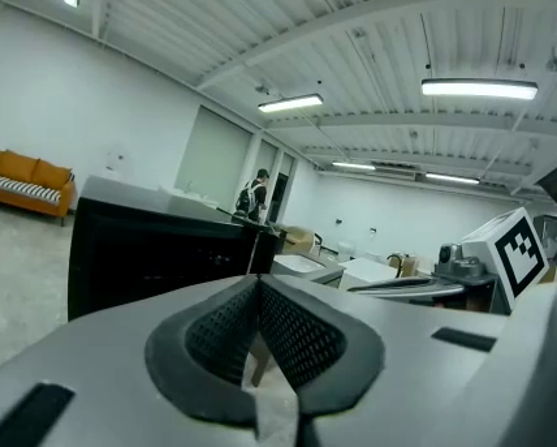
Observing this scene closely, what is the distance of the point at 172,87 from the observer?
257.7cm

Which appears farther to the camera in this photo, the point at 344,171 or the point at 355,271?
the point at 344,171

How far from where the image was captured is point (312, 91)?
261.5 cm

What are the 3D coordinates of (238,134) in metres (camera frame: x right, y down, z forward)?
(-0.868, -1.947, 3.966)

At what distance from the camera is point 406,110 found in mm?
2419

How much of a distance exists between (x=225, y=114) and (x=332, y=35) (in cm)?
270.0

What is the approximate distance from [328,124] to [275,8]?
2.274 m

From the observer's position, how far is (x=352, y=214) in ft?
18.070

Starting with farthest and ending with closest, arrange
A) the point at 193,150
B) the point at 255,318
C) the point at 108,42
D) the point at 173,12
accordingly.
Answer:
the point at 193,150 → the point at 108,42 → the point at 173,12 → the point at 255,318

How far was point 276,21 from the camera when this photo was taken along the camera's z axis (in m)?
1.363

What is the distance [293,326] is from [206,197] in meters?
3.972

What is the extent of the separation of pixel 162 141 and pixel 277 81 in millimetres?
2196

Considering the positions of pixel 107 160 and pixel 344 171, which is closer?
pixel 107 160

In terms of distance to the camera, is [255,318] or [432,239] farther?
[432,239]

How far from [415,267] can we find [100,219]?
5637 millimetres

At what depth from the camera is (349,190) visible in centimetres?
533.7

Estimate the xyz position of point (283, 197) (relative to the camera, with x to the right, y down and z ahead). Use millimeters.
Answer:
(123, -666, 5066)

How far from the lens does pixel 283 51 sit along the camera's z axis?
1.653m

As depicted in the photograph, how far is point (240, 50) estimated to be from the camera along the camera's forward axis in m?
1.896

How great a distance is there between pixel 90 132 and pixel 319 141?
15.138 feet

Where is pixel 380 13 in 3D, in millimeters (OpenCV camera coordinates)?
(888, -1573, 922)

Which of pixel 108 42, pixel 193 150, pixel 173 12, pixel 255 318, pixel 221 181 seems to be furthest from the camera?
pixel 221 181

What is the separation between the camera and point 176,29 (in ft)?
4.958
